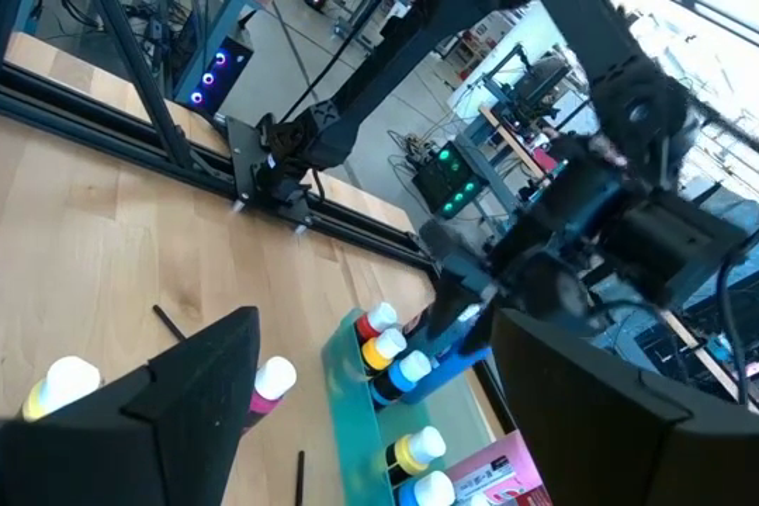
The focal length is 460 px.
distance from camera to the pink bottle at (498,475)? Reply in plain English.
Relative to the camera, the pink bottle at (498,475) sits at a depth of 42.7 centimetres.

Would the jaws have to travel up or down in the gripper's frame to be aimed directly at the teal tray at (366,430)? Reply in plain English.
For pointing at the teal tray at (366,430), the required vertical shift in gripper coordinates is down.

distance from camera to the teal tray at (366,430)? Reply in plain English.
Relative to the camera, the teal tray at (366,430) sits at a depth of 43.4 centimetres.

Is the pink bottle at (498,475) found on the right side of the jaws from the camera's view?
yes

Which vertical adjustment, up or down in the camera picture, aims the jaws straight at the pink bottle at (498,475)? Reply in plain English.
From the wrist cam's viewpoint, getting the tool on the pink bottle at (498,475) means going down.

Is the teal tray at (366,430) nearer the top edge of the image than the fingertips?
No.

